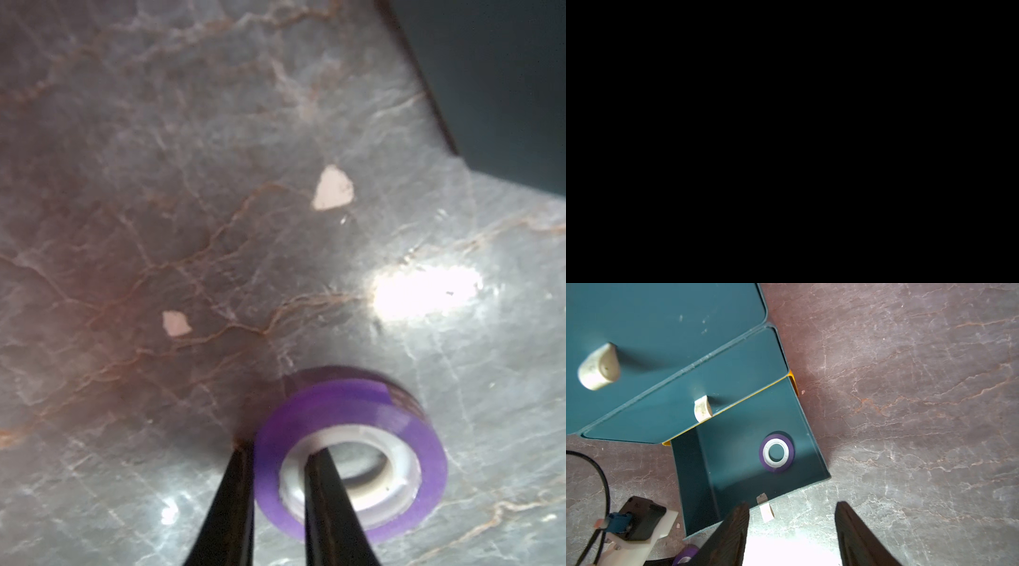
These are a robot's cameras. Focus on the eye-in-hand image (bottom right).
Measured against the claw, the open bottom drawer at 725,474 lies left.
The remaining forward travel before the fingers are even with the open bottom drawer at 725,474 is 13.0 cm.
